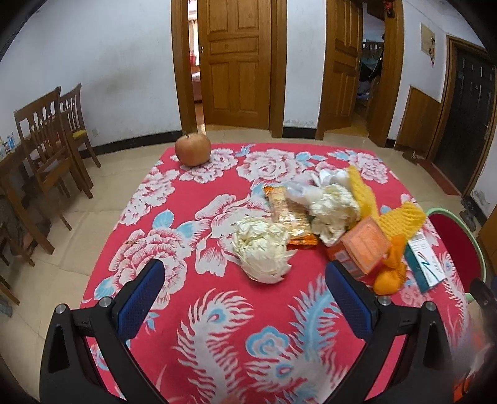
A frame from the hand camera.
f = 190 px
In this photo, which edge of the snack wrapper faces toward the apple: left or right?
Left.
In a horizontally flipped print of this photo, which half, right or left, should you tell a friend to check for the part of the orange box at (362, 249)?
Left.
Starting at the snack wrapper and applying the offset to the apple twice, on which side of the apple do you land, right or left?
Left.
If this photo were converted to a disparity image with closer points shown lighter, which would be darker, the crumpled white paper ball or the apple?
The apple.
Someone ordered these by distance from the lens, farthest first: the apple, then the crumpled white paper ball. Is that wrong or correct?
Correct.
